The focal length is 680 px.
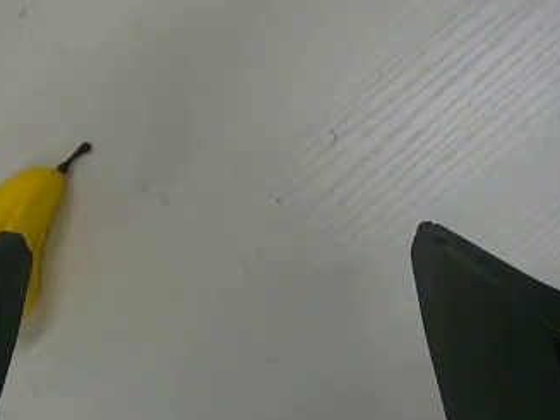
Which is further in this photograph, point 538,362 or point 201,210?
point 201,210

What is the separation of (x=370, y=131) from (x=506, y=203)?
61 mm

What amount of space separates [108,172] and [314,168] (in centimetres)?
10.4

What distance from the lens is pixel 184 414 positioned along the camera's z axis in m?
0.311

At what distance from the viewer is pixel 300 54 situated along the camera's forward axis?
297mm

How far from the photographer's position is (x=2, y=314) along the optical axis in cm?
13.2

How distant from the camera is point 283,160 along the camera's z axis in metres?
0.299

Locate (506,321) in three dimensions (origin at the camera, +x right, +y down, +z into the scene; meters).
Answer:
(0.032, 0.016, 0.099)

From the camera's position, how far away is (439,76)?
0.279m

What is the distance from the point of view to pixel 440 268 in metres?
0.130

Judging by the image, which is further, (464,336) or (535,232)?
(535,232)

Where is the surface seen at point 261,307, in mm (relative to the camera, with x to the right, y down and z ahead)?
(-9, 42, 300)

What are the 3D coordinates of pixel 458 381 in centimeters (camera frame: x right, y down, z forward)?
(3.1, 3.0, 12.2)

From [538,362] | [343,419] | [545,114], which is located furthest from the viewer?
[343,419]

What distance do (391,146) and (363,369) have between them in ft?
0.305

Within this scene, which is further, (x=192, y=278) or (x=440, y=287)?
(x=192, y=278)

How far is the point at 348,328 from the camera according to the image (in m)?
0.289

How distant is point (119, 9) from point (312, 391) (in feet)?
0.666

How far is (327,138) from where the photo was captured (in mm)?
293

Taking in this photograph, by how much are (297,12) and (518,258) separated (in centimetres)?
13.9

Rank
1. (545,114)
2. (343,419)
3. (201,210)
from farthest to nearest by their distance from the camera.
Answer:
(201,210), (343,419), (545,114)

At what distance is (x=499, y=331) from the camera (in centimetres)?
10.1

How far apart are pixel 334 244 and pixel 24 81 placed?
18.5 cm
